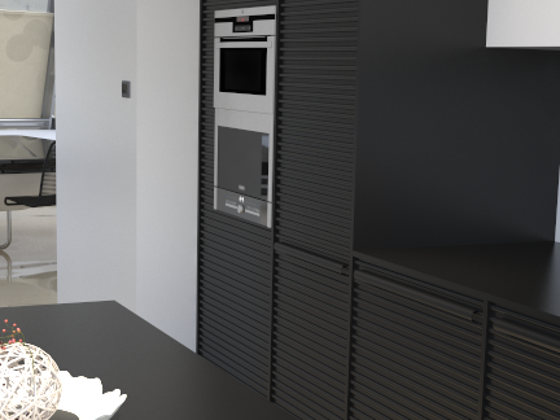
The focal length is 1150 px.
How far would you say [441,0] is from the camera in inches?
147

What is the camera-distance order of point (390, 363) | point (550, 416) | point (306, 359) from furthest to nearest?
point (306, 359)
point (390, 363)
point (550, 416)

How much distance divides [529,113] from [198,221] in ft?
5.39

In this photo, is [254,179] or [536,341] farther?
[254,179]

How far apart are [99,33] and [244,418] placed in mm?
3706

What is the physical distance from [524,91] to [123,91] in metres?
1.84

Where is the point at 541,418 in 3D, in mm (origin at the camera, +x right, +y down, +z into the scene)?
(658, 524, 2852)

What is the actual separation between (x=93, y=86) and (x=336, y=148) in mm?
1971

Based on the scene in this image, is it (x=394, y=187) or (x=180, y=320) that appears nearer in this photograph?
(x=394, y=187)

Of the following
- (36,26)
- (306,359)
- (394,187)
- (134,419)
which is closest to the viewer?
(134,419)

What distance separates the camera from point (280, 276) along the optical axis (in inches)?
167

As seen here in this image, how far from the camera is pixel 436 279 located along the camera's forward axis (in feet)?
10.7

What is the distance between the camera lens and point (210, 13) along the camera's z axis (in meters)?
4.82

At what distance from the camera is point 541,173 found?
3997 millimetres

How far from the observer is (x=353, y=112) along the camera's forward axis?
146 inches

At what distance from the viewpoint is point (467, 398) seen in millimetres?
3142

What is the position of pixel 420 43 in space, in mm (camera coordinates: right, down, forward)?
(454, -536, 3729)

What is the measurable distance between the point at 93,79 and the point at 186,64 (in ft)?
2.37

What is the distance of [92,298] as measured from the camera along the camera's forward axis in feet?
18.4

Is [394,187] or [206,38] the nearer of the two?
[394,187]

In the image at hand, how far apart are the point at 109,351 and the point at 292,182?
1896 mm

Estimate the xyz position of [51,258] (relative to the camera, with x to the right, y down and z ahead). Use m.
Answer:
(-1.69, 0.36, 8.55)

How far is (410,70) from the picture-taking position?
373cm
